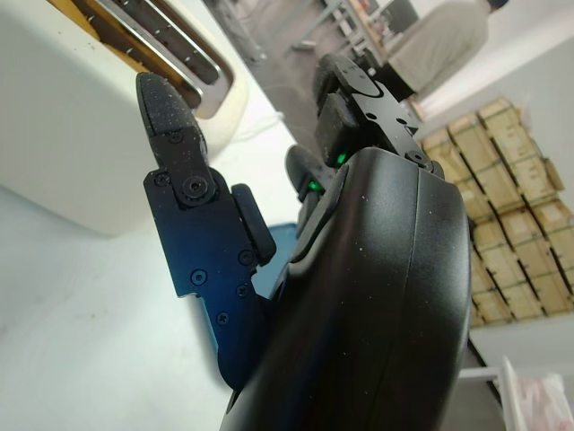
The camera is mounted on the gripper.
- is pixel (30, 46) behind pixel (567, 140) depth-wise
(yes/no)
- No.
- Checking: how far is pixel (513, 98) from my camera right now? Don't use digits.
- Two hundred sixty-seven centimetres.
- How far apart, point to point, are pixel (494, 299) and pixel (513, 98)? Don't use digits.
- Two hundred nineteen centimetres.
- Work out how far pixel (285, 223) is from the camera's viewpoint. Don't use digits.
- Forty-five centimetres.
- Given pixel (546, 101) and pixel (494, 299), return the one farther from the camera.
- Pixel (494, 299).
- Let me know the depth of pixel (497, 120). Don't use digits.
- Two hundred seventy-five centimetres.
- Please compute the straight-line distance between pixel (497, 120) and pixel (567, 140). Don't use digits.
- Sixty-two centimetres.
